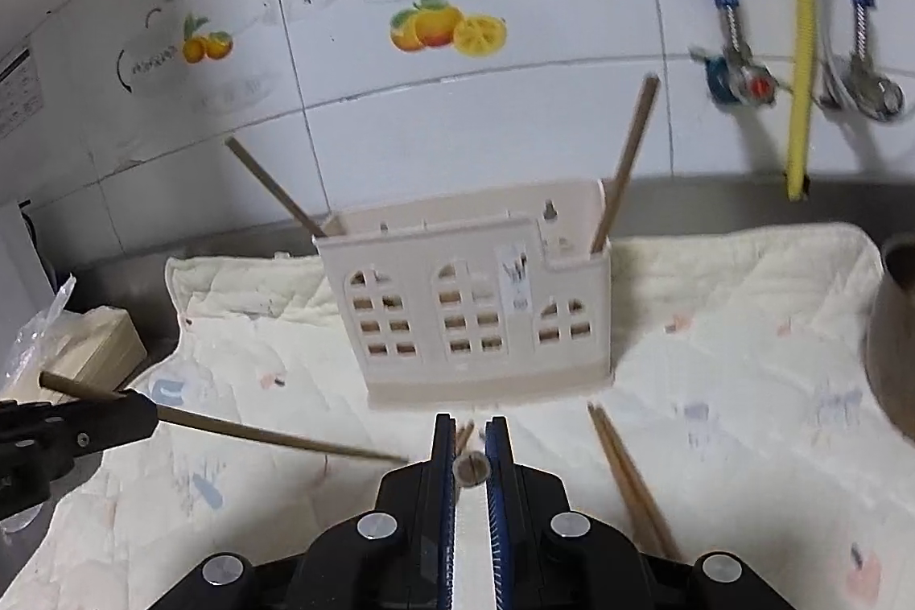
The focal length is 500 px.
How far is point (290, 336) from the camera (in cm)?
48.0
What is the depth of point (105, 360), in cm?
47.1
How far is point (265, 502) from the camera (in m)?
0.305
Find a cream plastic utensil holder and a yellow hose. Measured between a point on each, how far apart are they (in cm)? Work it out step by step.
Cream plastic utensil holder: pixel (480, 294), depth ≈ 31.9 cm
Yellow hose: pixel (807, 55), depth ≈ 30.7 cm
Difference in the image plane ≈ 35.1 cm
Depth difference = 31.9 - 30.7 = 1.2 cm
Total distance = √(difference in the image plane² + depth difference²) = √(35.1² + 1.2²) = 35.1 cm
